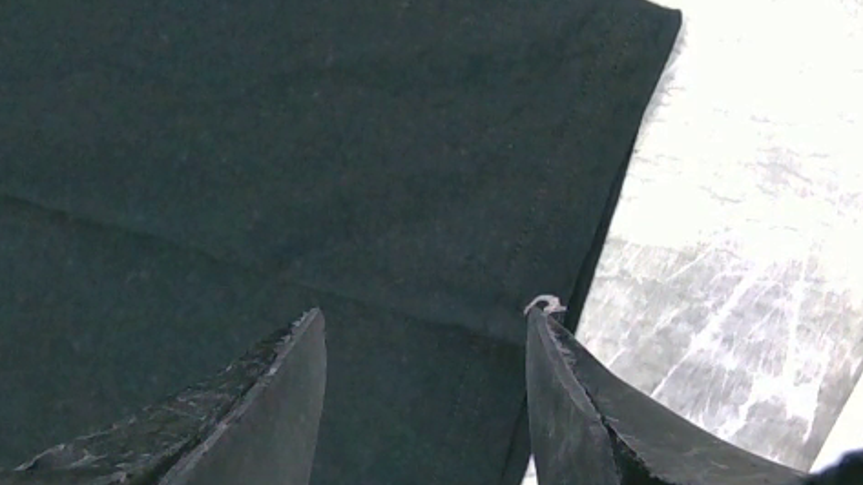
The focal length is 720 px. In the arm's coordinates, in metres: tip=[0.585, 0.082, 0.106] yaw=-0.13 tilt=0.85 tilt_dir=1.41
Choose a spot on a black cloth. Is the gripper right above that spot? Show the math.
Black cloth: pixel (176, 103)
Spot straight below the gripper: (426, 291)
Offset right in the image ≈ -0.078 m
Offset up in the image ≈ 0.060 m
Image right, in the arm's axes = (cos(yaw), sin(yaw)) = (cos(-0.13), sin(-0.13)) = (0.992, -0.130)
Image up, in the arm's axes = (-sin(yaw), cos(yaw)) = (0.130, 0.992)
Move = offset right × image right + offset up × image up = -0.078 × (0.992, -0.130) + 0.060 × (0.130, 0.992) = (-0.070, 0.070) m
New position = tip + move = (0.585, 0.082) + (-0.070, 0.070) = (0.515, 0.152) m
Length of the move = √((-0.070)² + 0.070²) = 0.099 m
Lined up (within 0.02 m)? 0.099 ≥ 0.02, so no
